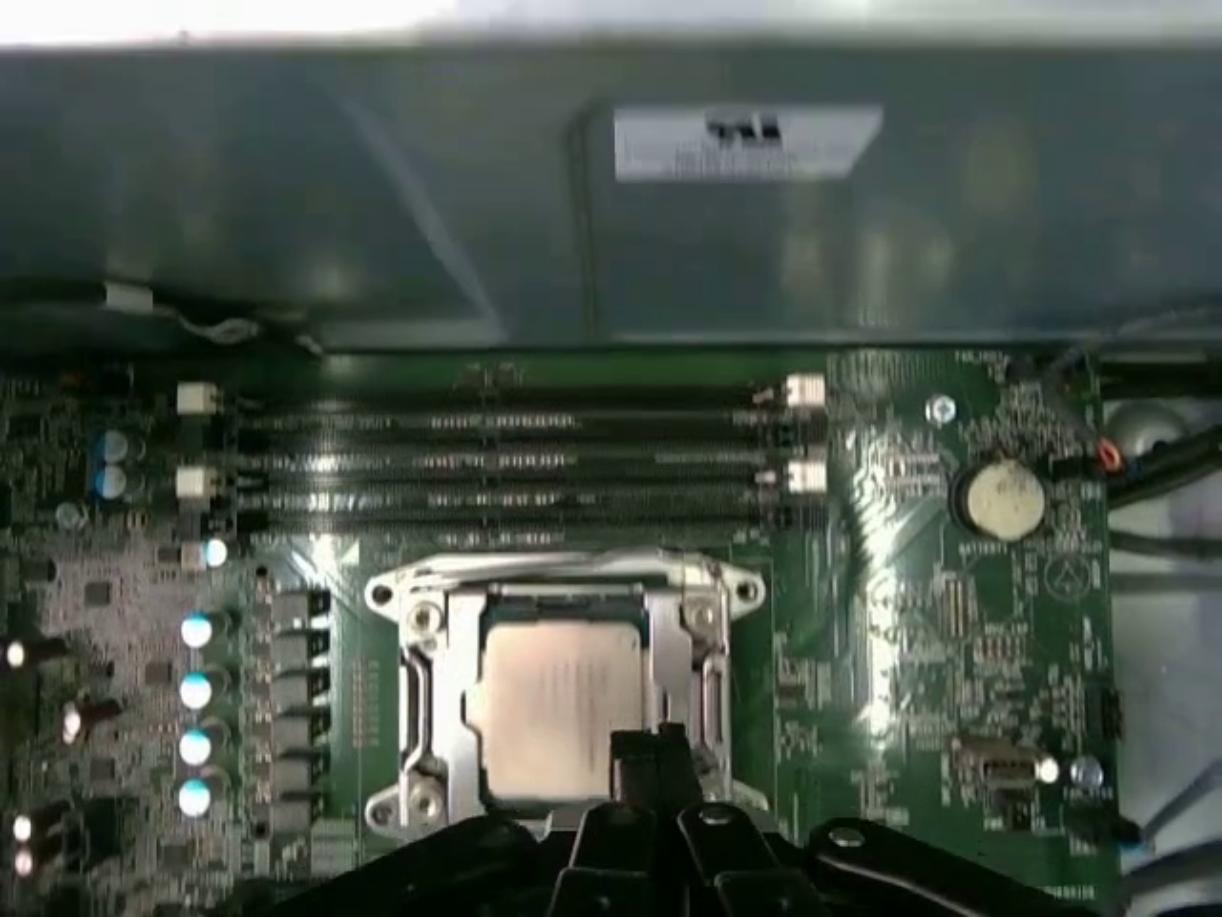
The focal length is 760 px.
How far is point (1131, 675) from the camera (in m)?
0.209
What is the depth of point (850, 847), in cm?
10.5
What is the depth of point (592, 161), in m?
0.094
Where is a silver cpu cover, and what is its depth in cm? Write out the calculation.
Location: (531, 654)
Endpoints: (400, 698), (728, 688)
Size in pixels = sqrt((728 - 400)^2 + (698 - 688)^2) = 328 px
Physical size ≈ 8.3 cm
Distance = focal length * physical size / size in pixels = 760 * 8.3 / 328 = 19.2 cm
